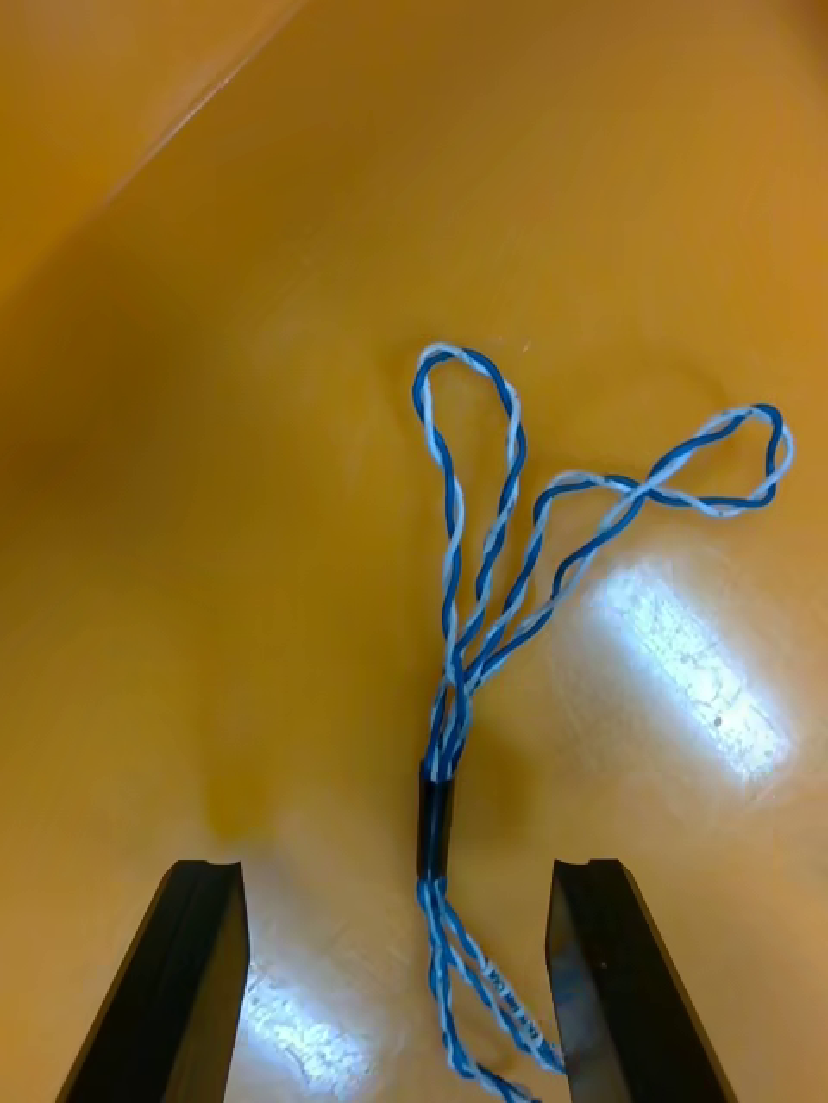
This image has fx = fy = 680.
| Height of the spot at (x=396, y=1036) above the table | 0.000 m |
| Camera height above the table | 0.099 m |
